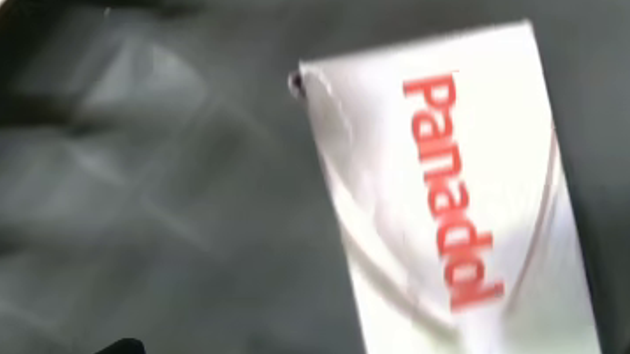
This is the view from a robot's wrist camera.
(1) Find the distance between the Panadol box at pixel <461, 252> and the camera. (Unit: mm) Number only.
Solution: 134
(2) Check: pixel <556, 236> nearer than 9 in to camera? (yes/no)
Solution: yes
